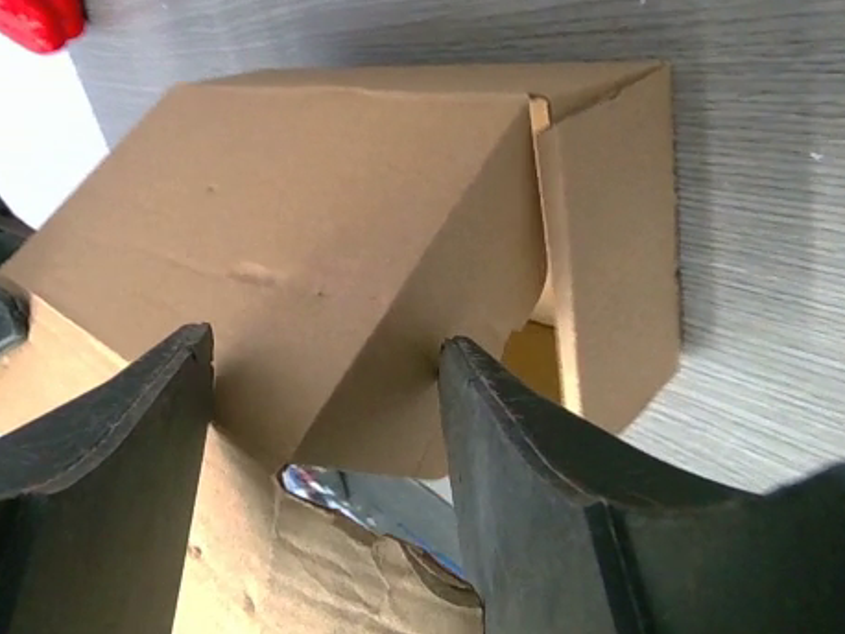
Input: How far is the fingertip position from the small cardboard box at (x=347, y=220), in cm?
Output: 2.9 centimetres.
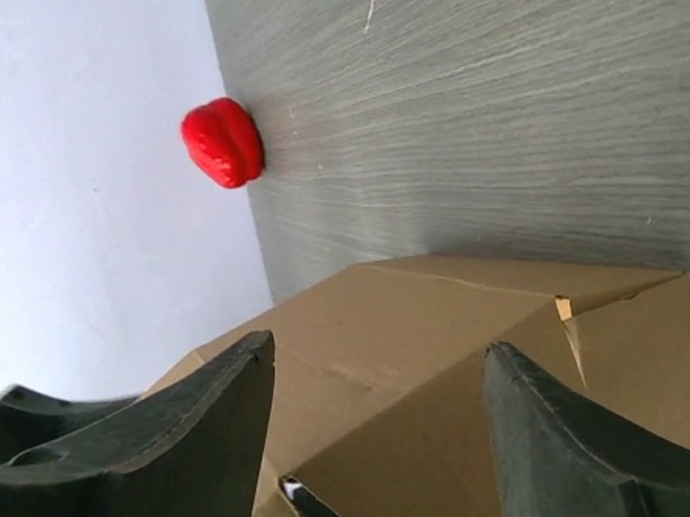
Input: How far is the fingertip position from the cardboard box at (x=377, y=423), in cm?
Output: 2.4 centimetres.
